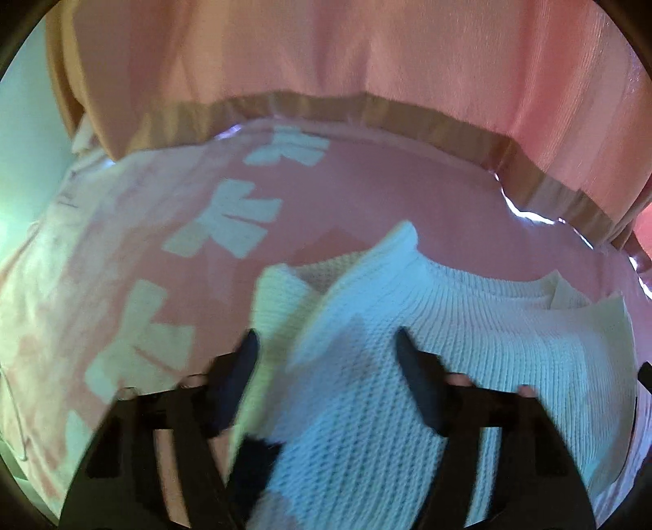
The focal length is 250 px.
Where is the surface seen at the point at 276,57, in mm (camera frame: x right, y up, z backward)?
(-56, 236, -205)

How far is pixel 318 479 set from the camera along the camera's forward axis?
0.288 feet

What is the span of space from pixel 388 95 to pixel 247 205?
220 mm

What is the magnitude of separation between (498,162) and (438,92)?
5.76 inches

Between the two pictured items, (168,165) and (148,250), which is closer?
(148,250)

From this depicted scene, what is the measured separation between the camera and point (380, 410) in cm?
11.2

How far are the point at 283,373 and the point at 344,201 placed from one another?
17.7cm

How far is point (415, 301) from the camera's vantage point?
0.16 meters

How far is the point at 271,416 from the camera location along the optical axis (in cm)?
10.7

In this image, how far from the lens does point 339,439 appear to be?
0.10 metres

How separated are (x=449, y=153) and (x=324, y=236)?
243 millimetres

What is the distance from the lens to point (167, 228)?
8.29 inches

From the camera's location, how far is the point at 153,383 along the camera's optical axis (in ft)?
0.42

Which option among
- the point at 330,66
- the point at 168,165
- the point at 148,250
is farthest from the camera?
the point at 168,165

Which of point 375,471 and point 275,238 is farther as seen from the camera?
point 275,238

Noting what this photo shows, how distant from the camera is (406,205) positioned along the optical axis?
9.72 inches

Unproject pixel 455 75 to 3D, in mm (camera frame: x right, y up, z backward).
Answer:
(156, 229, -204)
